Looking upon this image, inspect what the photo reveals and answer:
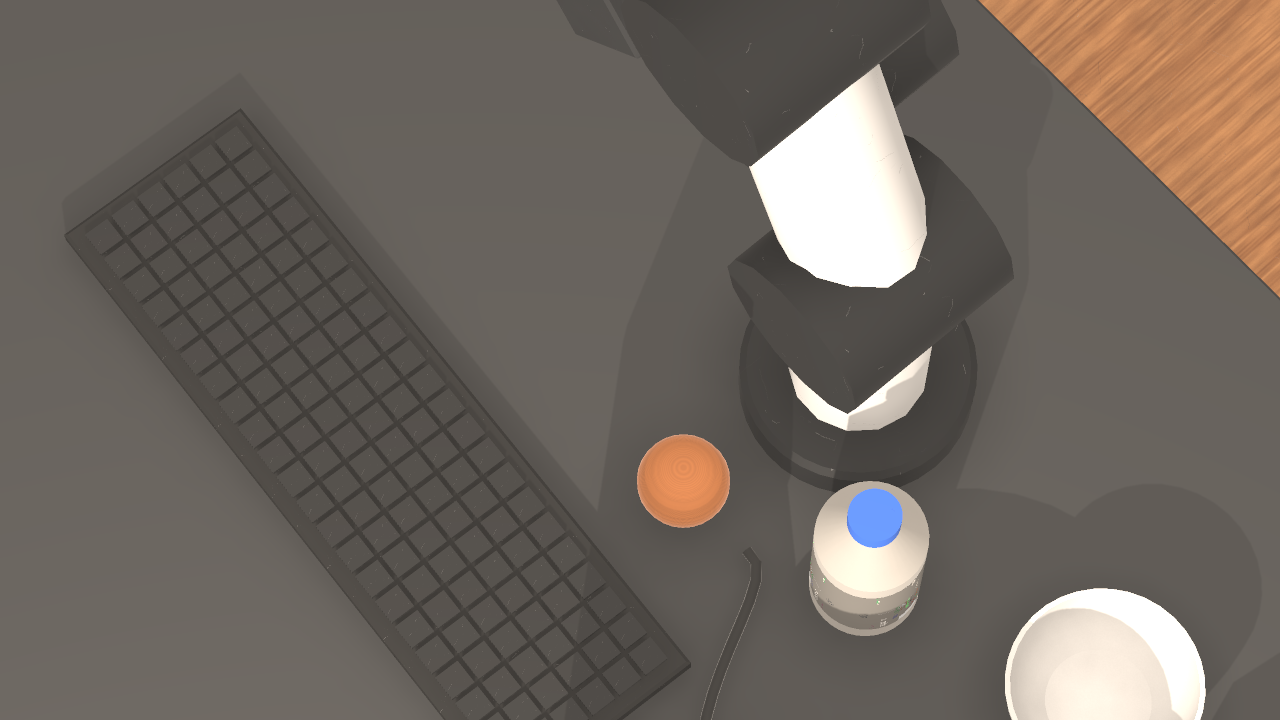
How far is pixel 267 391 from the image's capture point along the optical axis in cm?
237.6

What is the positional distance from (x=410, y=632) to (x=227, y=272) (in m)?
0.24

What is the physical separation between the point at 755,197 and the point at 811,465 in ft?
0.60

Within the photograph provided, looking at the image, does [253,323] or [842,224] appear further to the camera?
[253,323]

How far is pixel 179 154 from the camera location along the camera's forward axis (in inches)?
95.53

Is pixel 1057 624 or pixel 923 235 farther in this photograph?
pixel 1057 624

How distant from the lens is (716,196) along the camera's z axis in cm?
243.0

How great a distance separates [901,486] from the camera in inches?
93.22

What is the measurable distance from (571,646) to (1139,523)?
0.34 meters

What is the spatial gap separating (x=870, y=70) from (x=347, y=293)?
18.21 inches

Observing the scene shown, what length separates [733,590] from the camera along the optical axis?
2.35 meters

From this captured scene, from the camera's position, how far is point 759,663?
2.34 metres

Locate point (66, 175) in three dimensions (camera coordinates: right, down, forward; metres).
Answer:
(-0.343, -0.110, 2.438)

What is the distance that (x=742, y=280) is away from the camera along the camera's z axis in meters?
2.20

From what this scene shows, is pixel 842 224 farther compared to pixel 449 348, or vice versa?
pixel 449 348

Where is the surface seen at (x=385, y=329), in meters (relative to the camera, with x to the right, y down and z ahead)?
(-0.149, -0.018, 2.387)

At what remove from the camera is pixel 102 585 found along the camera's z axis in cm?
235.8
